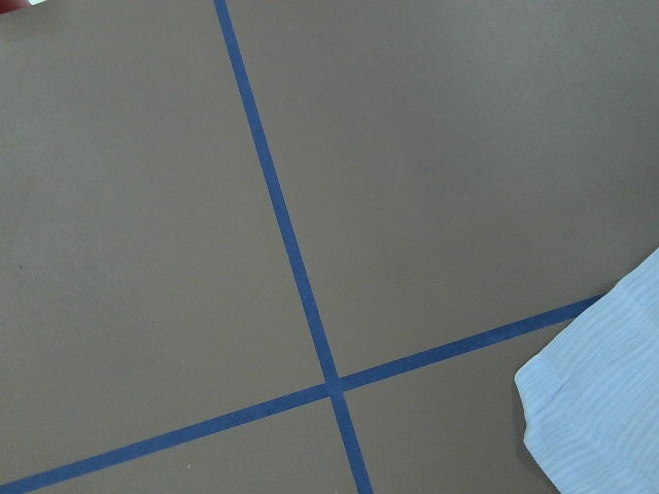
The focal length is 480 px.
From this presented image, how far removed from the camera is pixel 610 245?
359mm

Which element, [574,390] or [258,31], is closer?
[574,390]

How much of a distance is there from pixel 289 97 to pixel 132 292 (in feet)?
0.662

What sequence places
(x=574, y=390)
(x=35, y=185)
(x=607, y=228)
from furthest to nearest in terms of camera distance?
(x=35, y=185)
(x=607, y=228)
(x=574, y=390)

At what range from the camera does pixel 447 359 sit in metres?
0.346

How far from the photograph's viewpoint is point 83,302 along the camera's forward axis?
369 millimetres

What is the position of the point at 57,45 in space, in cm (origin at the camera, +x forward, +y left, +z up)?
(42.2, 24.1, 18.1)

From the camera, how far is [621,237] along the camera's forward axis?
14.16 inches

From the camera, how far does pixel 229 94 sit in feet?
1.320

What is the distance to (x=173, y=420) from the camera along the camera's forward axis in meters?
0.346

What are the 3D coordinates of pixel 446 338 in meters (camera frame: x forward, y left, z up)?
(0.350, -0.085, -0.064)

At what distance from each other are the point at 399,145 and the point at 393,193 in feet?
0.135

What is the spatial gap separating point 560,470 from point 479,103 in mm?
279

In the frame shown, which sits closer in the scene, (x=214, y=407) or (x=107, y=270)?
(x=214, y=407)

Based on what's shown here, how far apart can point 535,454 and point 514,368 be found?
0.057m

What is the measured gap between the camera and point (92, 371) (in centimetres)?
35.7

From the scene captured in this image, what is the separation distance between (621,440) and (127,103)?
0.457 meters

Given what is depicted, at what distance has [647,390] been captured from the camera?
332mm

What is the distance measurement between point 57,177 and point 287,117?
0.196 metres

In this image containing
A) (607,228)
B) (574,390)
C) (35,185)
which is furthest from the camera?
(35,185)

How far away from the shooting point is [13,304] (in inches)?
14.62

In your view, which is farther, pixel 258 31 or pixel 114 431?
pixel 258 31

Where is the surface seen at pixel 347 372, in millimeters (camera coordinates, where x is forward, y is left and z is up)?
(348, -13, -89)
